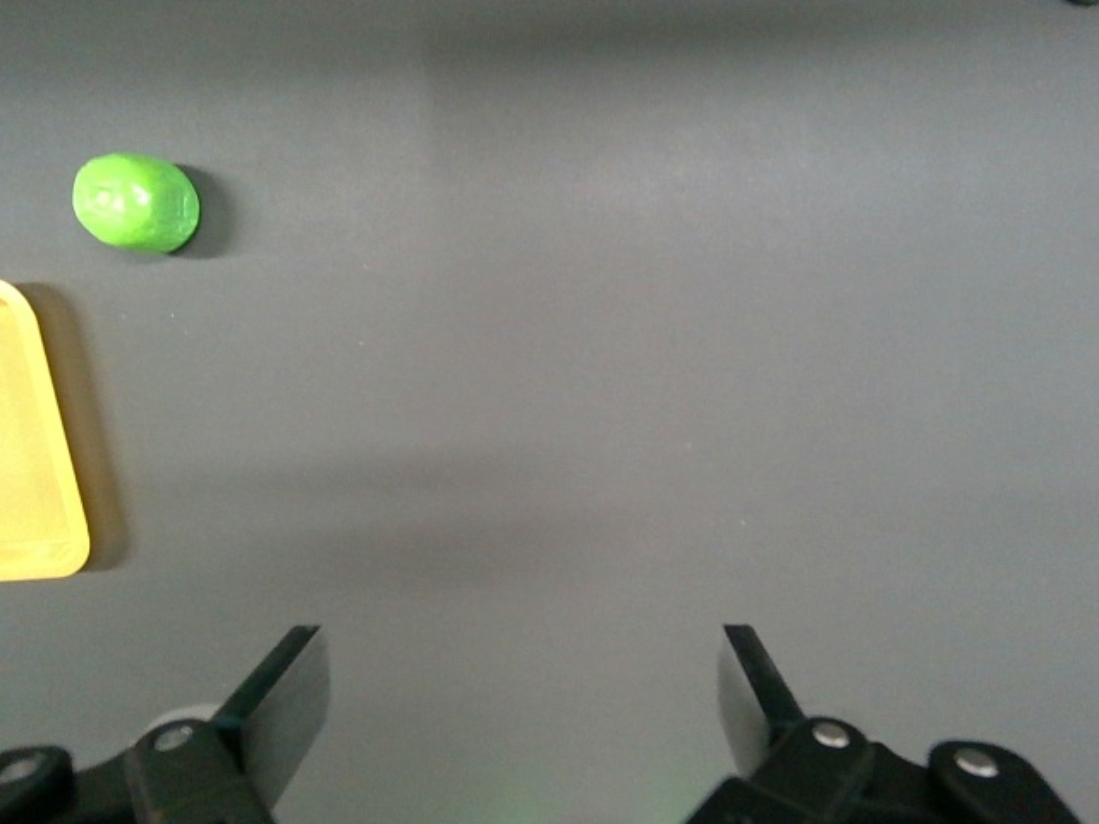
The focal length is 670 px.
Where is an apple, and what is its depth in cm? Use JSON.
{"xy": [136, 205], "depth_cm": 47.9}
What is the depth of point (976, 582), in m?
0.589
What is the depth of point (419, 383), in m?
0.566
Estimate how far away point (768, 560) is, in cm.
59.1
